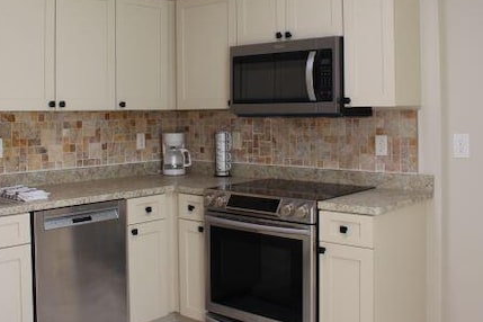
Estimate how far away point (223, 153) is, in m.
3.936
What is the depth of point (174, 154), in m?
4.133
